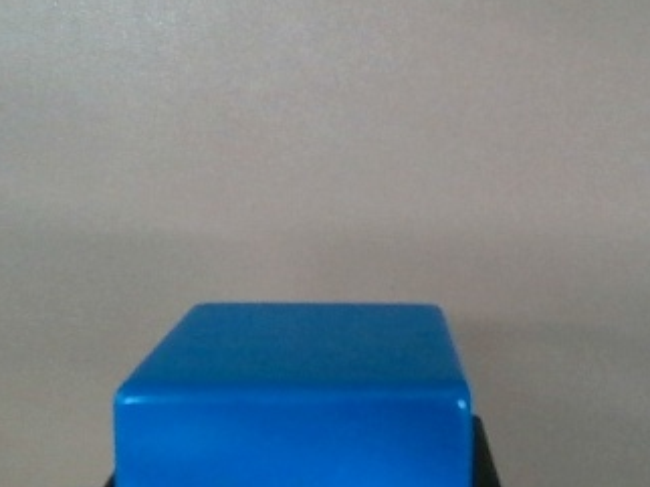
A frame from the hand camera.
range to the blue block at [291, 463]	11.0 cm.
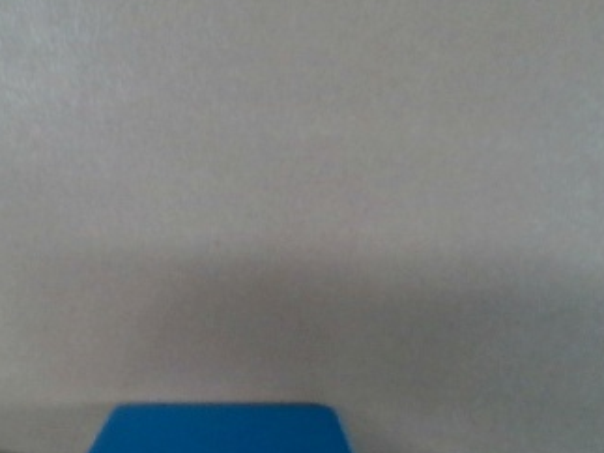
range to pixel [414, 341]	16.2 cm.
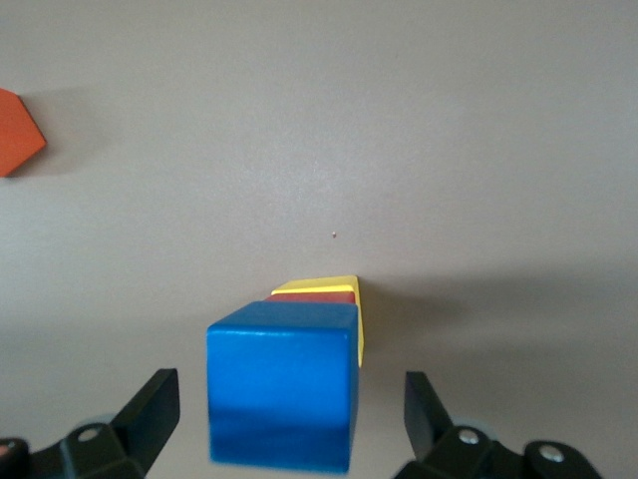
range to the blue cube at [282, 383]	12.1 cm.
